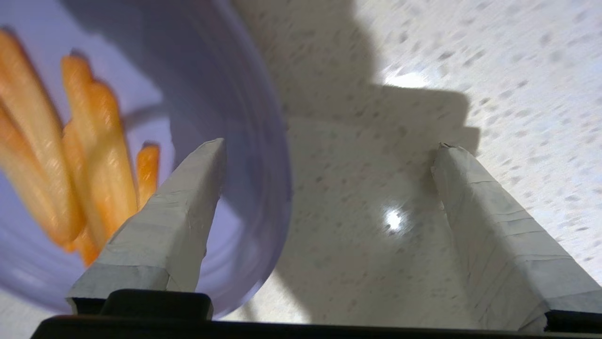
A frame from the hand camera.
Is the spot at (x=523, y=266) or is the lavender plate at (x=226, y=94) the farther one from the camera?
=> The lavender plate at (x=226, y=94) is deeper.
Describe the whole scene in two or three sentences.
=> A gripper with two fingers wrapped in greyish tape is open above a pale, speckled surface. On the left is a purple dish holding several orange, stick-shaped pieces that look like fries. Shadows fall across the surface, and bright light reflects off it in places.
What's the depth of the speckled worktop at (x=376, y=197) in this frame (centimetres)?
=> Its depth is about 13.9 centimetres.
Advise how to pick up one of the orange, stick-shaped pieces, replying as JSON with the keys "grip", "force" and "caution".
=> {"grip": "pinch one piece across its narrow width", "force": "gentle", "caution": "avoid squashing it or dragging along the pieces next to it"}
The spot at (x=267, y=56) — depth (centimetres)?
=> 11.7 centimetres or so.
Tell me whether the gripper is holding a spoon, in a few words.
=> No, it isn't.
